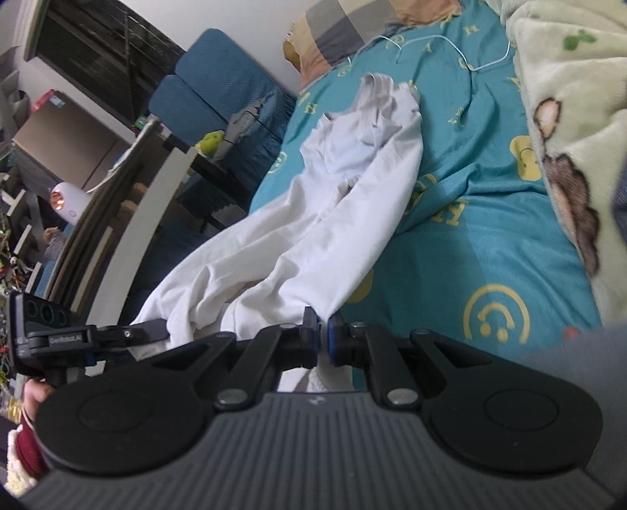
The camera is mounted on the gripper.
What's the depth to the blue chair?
I'd say 1.387 meters.
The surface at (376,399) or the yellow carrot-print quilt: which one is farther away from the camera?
I'd need a view that shows the yellow carrot-print quilt, and this one doesn't.
